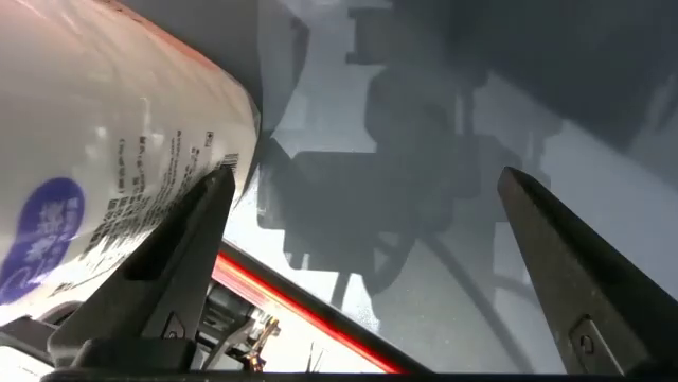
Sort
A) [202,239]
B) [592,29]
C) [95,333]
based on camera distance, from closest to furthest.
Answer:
[95,333]
[202,239]
[592,29]

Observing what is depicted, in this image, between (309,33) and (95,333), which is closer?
(95,333)

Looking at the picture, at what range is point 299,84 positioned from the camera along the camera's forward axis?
0.17 metres

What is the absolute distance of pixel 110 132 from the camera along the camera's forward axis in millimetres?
81

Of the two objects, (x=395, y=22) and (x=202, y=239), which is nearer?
(x=202, y=239)

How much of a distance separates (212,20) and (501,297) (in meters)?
0.20

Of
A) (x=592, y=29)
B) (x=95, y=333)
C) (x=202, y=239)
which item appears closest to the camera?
(x=95, y=333)

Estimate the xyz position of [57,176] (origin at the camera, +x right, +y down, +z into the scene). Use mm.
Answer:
(-57, -3, 70)

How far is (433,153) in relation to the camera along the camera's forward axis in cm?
16.7

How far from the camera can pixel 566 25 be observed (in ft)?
0.53

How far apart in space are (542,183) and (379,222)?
0.08 m

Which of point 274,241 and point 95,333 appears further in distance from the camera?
point 274,241

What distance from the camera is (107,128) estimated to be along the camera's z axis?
8.0cm

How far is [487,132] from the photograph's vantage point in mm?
165

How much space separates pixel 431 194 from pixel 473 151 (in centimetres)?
2.8

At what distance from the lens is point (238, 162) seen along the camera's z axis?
0.14 metres

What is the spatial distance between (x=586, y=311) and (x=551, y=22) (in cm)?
14.0

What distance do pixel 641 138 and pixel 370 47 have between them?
0.443 feet

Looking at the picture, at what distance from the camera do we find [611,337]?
0.232 feet

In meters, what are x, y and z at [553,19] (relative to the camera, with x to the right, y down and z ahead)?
(0.099, -0.079, 0.160)

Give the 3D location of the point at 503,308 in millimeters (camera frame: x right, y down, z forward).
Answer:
(81, 58, 170)

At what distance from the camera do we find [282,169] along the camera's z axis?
6.75 inches
